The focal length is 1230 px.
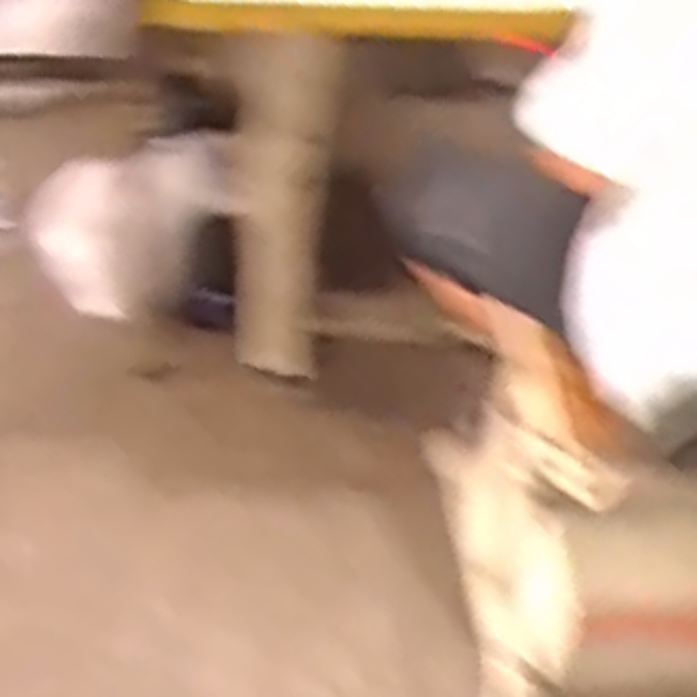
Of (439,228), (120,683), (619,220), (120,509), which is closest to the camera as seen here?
(619,220)

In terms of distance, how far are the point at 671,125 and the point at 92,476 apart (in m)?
1.014

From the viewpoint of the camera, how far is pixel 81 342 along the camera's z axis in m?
1.954

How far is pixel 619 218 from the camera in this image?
1274mm

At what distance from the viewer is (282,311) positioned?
1937mm

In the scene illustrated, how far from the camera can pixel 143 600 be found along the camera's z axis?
1704mm

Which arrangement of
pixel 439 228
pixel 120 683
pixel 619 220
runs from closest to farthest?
pixel 619 220 < pixel 439 228 < pixel 120 683

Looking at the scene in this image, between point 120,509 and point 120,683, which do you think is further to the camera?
point 120,509

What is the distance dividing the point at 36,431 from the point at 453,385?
64.5 cm

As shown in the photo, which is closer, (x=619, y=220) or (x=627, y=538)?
(x=619, y=220)

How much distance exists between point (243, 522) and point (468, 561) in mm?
356

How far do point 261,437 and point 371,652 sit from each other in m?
0.376

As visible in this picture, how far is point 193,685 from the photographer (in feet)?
5.372

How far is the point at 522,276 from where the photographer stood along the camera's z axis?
1447 millimetres

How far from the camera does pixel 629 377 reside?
1.284 metres

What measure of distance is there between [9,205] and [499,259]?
4.087ft

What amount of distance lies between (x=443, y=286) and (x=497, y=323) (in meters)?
0.079

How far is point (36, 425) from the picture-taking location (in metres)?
1.892

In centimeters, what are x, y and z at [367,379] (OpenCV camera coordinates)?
(2.6, 4.6, 194.0)

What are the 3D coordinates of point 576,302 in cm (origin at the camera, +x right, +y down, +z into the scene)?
(23.1, -4.9, 131.2)

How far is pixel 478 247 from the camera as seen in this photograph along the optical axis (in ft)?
4.763

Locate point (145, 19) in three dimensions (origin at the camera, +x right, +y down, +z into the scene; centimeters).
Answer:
(-24.6, -40.2, 146.4)

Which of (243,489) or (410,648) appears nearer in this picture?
(410,648)
